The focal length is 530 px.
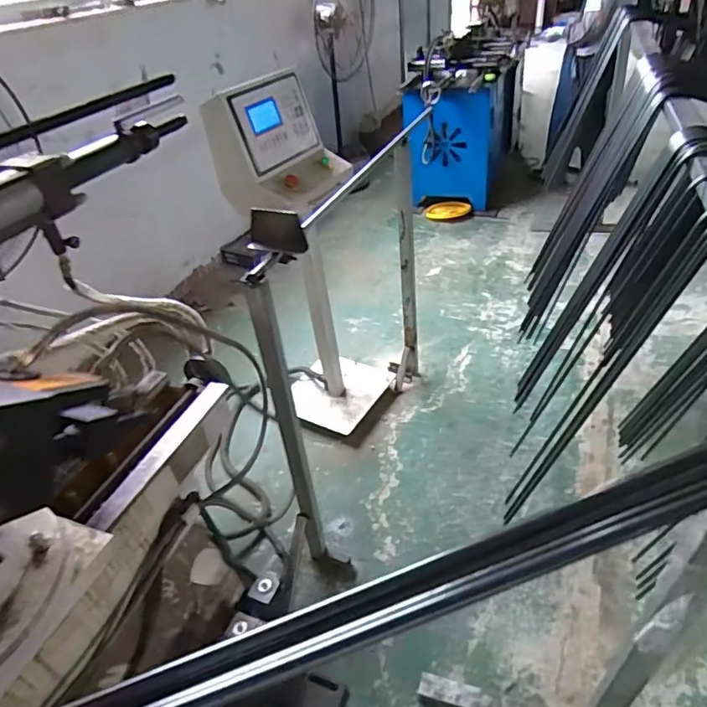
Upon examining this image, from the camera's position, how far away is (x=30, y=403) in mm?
638

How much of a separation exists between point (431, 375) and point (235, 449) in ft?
2.906

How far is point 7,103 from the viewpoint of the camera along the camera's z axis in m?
1.391

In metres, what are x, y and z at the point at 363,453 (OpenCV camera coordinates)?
(0.037, 0.384, 2.050)

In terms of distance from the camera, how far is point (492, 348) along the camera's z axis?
96.71 inches

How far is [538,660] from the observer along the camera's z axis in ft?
4.555

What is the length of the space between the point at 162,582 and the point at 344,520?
0.653 metres

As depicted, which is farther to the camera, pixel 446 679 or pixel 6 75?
pixel 6 75

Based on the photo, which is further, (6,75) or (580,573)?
(6,75)

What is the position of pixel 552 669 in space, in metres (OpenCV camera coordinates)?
(0.509, 0.809, 1.367)

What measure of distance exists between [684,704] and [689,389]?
75.8cm

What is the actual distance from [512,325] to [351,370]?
2.735 feet

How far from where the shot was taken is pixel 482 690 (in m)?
1.323

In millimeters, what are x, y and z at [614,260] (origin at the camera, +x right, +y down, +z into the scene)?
(600, -215, 1229)

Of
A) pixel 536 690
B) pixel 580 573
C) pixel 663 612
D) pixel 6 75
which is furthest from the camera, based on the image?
pixel 6 75

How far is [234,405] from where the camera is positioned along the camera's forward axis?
2096 millimetres

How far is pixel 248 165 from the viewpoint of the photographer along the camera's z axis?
155.9cm

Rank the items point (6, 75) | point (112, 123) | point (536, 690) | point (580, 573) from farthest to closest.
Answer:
point (6, 75) > point (580, 573) > point (536, 690) > point (112, 123)

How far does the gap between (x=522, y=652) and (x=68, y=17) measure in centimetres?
287.5

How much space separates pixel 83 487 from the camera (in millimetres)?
1260

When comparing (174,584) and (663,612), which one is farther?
(174,584)

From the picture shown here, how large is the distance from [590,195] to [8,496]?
1.643m

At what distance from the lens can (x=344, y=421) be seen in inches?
81.08
